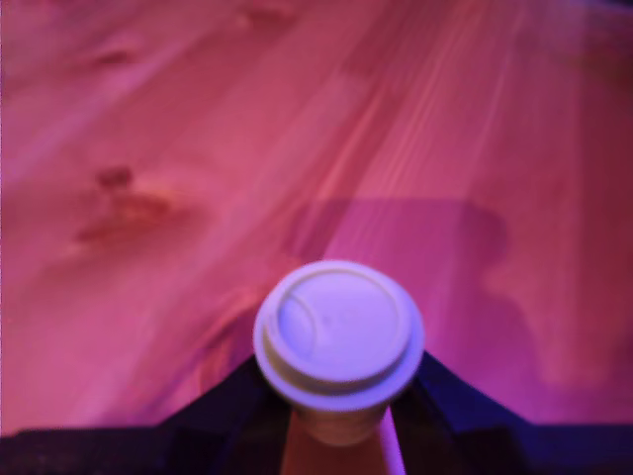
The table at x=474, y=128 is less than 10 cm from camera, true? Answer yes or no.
no
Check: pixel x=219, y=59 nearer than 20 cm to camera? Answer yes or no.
no
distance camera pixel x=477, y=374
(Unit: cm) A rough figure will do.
16
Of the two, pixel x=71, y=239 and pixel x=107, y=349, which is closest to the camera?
pixel x=107, y=349
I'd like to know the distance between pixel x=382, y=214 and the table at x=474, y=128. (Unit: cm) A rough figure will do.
9
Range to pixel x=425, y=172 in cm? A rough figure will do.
23
